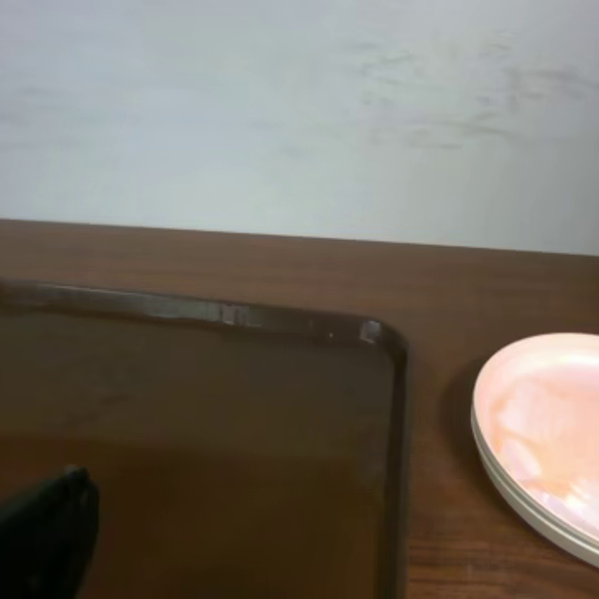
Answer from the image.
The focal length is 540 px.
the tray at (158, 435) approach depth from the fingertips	198 mm
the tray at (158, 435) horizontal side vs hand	Left
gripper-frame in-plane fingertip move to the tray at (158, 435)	122 mm to the left, 147 mm down
